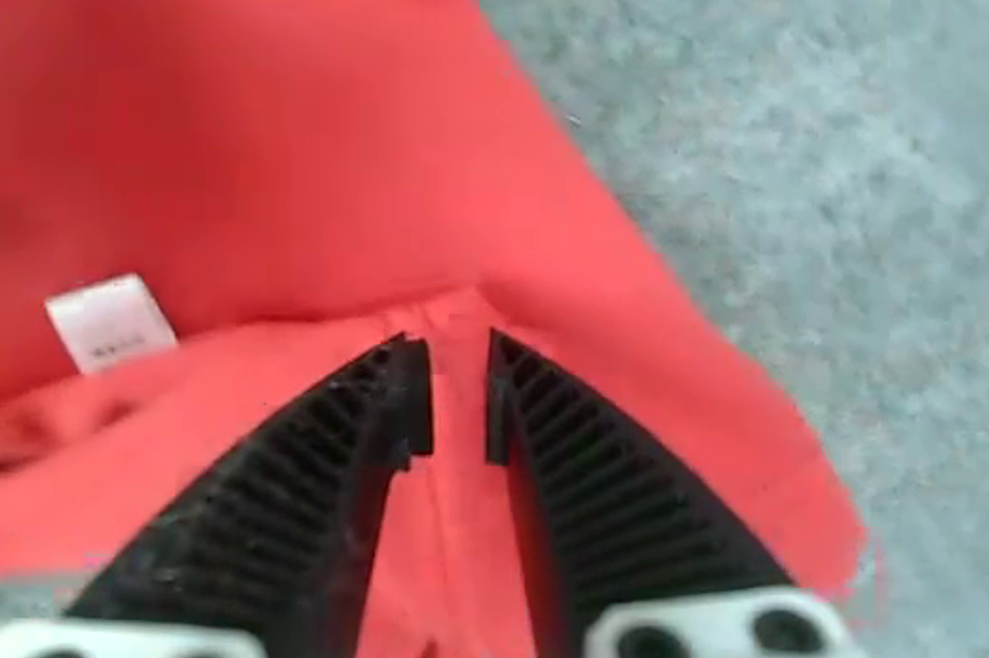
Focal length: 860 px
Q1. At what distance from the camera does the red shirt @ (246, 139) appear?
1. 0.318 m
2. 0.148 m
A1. 2

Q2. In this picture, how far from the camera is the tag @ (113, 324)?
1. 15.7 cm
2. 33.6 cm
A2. 1

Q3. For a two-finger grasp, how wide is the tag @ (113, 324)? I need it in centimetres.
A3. 1.9 cm

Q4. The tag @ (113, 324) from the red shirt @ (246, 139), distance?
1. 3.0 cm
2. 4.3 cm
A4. 2

